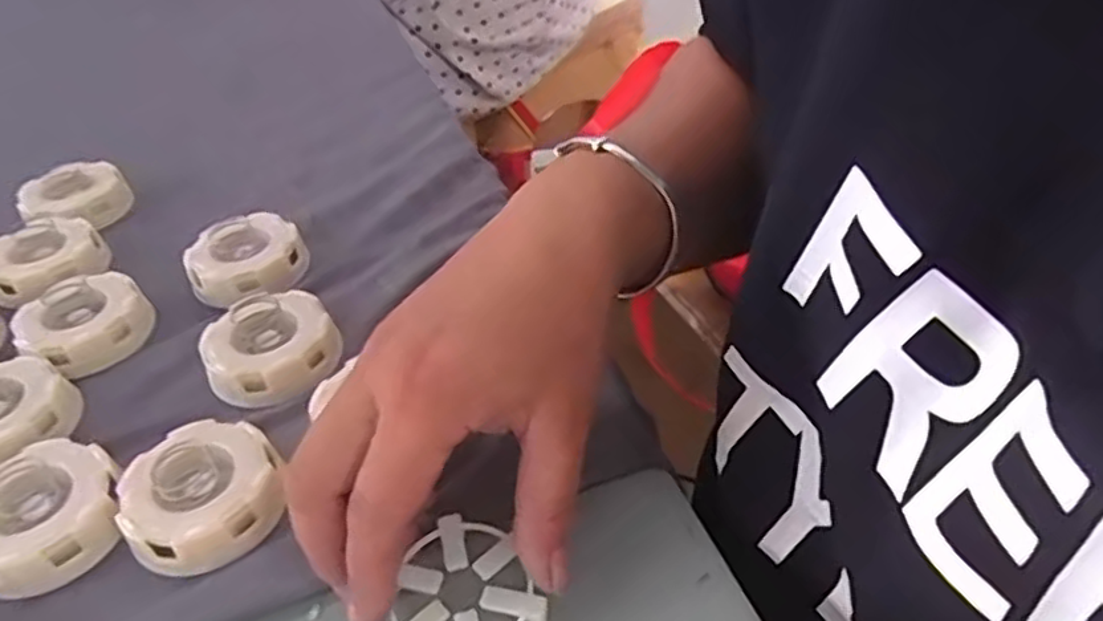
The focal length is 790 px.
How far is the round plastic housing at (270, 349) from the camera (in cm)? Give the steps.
Edge pixels: (197, 349), (343, 349)
True size ≈ 7.0 cm
Size in pixels = 343 − 197 = 146 px
Depth = focal length × true size ÷ size in pixels = 790 × 7.0 ÷ 146 = 37.9 cm
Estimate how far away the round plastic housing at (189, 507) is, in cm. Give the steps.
Edge pixels: (117, 497), (284, 497)
True size ≈ 6.7 cm
Size in pixels = 284 − 117 = 167 px
Depth = focal length × true size ÷ size in pixels = 790 × 6.7 ÷ 167 = 31.7 cm
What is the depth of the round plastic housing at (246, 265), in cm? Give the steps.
Edge pixels: (186, 276), (303, 240)
True size ≈ 6.9 cm
Size in pixels = √((303 − 186)² + (276 − 240)²) = 122 px
Depth = focal length × true size ÷ size in pixels = 790 × 6.9 ÷ 122 = 44.7 cm
